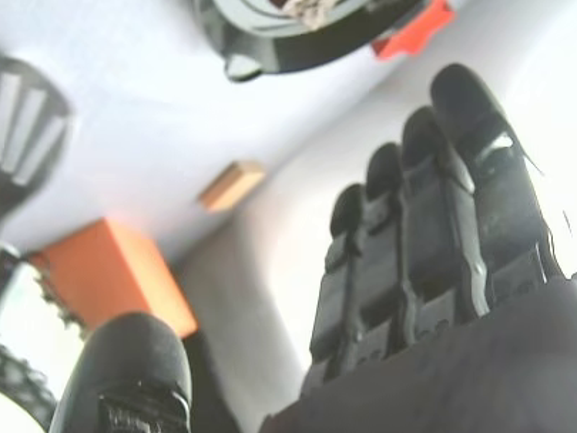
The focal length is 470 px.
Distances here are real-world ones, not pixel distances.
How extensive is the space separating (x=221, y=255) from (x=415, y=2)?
381 mm

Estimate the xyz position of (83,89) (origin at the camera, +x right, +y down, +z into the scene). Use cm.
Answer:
(-10.6, -6.5, 27.5)

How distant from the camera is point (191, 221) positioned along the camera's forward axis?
0.528m

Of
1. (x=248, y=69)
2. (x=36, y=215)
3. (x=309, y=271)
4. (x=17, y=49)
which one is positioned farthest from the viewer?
(x=309, y=271)

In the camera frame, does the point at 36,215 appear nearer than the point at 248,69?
No

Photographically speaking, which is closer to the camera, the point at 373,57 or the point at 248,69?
the point at 248,69

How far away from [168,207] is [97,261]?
0.273ft

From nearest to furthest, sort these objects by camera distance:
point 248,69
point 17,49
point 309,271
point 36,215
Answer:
point 17,49 < point 248,69 < point 36,215 < point 309,271

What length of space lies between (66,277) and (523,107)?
407mm

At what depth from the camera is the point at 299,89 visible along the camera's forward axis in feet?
1.280

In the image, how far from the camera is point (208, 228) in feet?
1.902

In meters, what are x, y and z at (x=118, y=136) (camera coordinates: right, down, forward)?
(-0.106, -0.050, 0.328)

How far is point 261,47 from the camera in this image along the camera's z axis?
29.3 cm

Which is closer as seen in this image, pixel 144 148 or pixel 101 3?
pixel 101 3

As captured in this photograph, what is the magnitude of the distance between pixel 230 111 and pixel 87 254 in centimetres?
16.9

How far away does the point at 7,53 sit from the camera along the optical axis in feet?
0.766

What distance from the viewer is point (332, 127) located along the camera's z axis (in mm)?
488

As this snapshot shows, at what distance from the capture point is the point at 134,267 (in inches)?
16.48

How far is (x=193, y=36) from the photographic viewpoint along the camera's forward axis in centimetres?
28.1

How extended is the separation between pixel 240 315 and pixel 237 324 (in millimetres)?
14

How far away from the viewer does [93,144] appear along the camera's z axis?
12.68 inches

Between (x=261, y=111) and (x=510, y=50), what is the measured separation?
0.214 m

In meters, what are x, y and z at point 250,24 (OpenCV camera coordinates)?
(-0.020, -0.107, 0.288)
